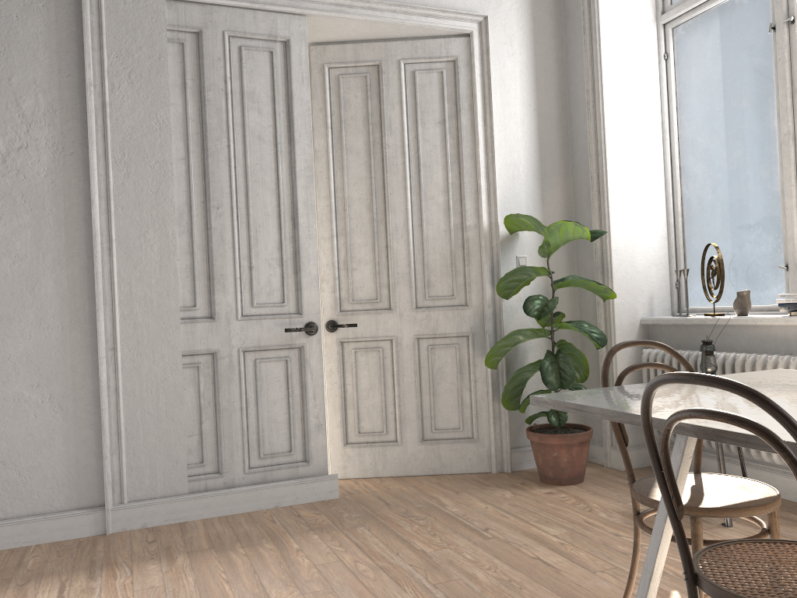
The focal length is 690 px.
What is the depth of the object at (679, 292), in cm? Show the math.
Endpoints: (682, 268), (682, 314)
True size ≈ 27.8 cm
Apparent size = 314 - 268 = 46 px
Depth = focal length · true size / apparent size = 690 · 27.8 / 46 = 417.0 cm
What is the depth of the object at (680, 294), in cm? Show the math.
Endpoints: (682, 268), (681, 314)
True size ≈ 28.8 cm
Apparent size = √((682 - 681)² + (314 - 268)²) = 46 px
Depth = focal length · true size / apparent size = 690 · 28.8 / 46 = 432.0 cm
